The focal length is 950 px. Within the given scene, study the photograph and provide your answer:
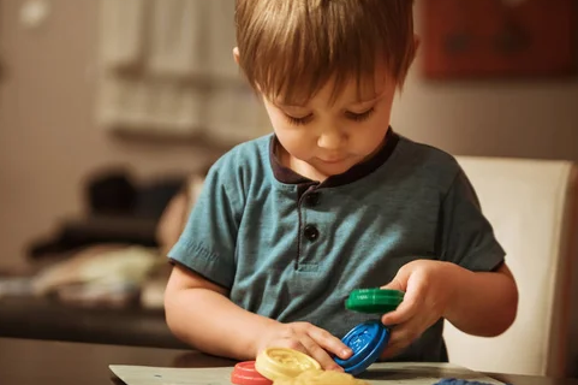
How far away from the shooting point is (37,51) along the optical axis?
471 cm

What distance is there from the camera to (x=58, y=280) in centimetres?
283

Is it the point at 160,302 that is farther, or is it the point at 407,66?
the point at 160,302

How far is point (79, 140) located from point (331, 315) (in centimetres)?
399

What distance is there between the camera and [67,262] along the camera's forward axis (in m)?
3.11

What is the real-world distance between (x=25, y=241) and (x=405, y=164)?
4148 millimetres

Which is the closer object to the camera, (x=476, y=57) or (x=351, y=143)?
(x=351, y=143)

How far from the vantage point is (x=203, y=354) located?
906 mm

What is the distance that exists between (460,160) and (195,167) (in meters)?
3.46

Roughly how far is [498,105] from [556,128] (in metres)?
0.27

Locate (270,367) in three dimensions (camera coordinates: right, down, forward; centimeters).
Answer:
(-1, 14, 73)

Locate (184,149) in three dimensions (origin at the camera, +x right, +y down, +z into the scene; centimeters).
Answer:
(-52, -21, 469)

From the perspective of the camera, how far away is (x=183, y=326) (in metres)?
0.90

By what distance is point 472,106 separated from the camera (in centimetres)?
410

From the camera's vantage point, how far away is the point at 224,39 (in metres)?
4.59

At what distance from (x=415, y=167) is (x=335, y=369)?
0.24 metres

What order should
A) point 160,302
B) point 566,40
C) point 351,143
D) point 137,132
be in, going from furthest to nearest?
1. point 137,132
2. point 566,40
3. point 160,302
4. point 351,143

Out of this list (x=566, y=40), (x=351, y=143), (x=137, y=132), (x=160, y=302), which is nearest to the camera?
(x=351, y=143)

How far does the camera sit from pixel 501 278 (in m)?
0.89

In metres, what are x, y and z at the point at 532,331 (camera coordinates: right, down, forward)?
(0.32, 0.18, 1.22)

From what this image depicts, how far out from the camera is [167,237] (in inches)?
114

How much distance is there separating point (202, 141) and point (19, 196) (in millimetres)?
971
